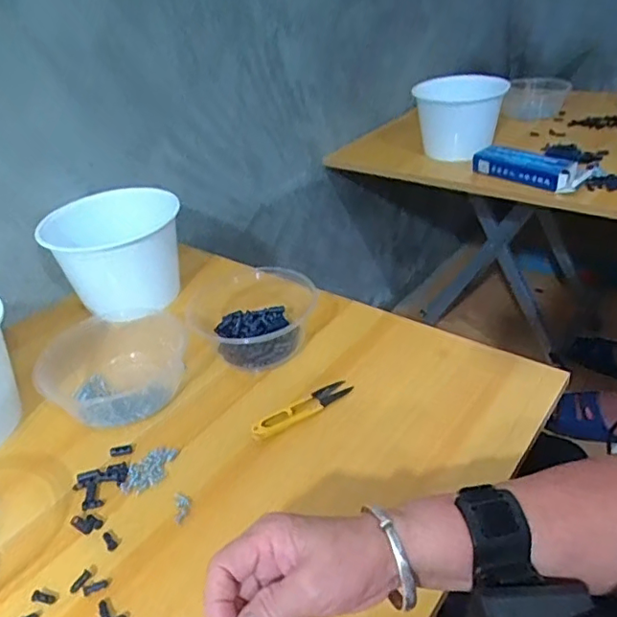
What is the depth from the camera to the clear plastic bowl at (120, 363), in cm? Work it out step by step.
Edge pixels: (33, 371), (184, 371)
Physical size parallel to the image plane ~ 15.0 cm
Size in the image = 184 - 33 = 151 px
Focal length ~ 560 px
Depth = focal length * physical size / size in the image = 560 * 15.0 / 151 = 55.6 cm
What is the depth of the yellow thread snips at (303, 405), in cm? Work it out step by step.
Edge pixels: (254, 436), (348, 385)
Physical size parallel to the image plane ~ 9.7 cm
Size in the image = sqrt((348 - 254)**2 + (436 - 385)**2) = 107 px
Depth = focal length * physical size / size in the image = 560 * 9.7 / 107 = 50.8 cm
